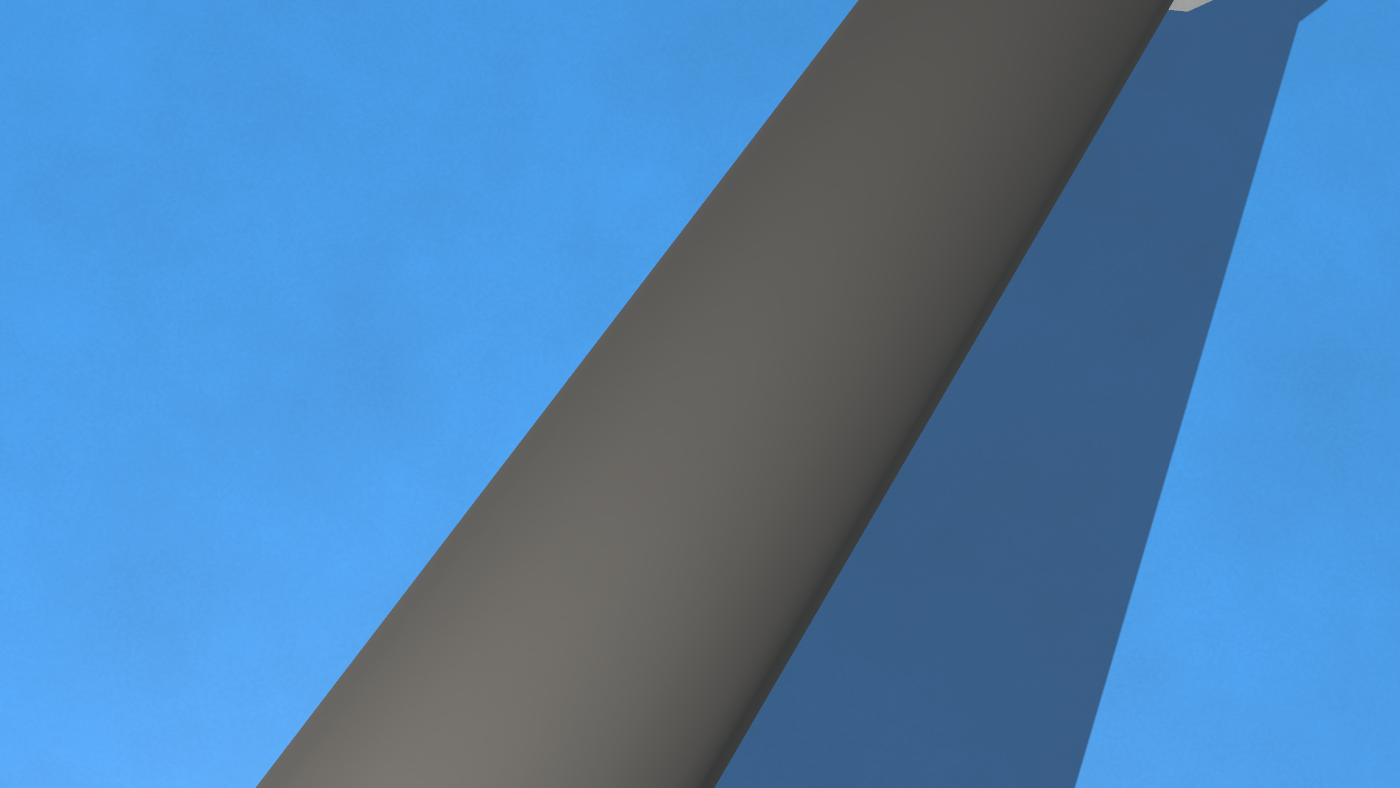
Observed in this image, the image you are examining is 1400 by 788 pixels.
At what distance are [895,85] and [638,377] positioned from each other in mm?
91

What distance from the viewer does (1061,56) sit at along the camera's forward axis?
22.19 inches

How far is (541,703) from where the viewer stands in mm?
401

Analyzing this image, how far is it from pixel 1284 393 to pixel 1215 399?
14 millimetres

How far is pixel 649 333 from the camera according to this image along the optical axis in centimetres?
47.2

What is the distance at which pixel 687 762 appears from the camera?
1.367 feet

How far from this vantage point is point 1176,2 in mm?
695

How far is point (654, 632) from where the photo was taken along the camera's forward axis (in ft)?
1.379

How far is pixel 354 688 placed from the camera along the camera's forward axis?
407 millimetres

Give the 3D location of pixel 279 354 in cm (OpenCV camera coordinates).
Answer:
(-8.5, -0.8, 76.3)

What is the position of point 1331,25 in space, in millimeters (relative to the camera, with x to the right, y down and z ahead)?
(133, -77, 796)

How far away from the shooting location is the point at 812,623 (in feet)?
2.432

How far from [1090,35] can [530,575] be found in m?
0.190

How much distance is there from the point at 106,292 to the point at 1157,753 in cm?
23.0

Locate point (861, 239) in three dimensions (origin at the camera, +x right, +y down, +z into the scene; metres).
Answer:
(0.021, -0.020, 0.497)

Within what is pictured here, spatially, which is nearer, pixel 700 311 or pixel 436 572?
pixel 436 572

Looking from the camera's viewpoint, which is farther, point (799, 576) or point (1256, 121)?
point (1256, 121)

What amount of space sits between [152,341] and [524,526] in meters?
0.346

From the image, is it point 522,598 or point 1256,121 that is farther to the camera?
point 1256,121

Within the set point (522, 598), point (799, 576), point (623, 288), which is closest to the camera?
point (522, 598)

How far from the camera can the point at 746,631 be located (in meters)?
0.436

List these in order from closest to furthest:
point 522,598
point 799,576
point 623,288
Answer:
point 522,598, point 799,576, point 623,288
